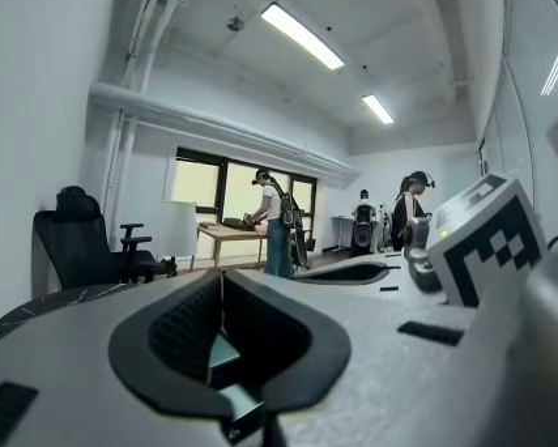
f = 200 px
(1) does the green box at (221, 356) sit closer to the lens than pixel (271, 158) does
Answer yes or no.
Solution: yes
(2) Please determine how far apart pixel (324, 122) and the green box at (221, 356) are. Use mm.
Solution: 4835 mm
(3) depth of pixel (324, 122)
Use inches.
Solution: 168.8 in
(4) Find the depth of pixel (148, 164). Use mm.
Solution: 1951 mm
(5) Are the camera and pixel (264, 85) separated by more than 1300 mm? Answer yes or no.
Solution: yes
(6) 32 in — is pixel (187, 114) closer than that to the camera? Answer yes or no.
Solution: no
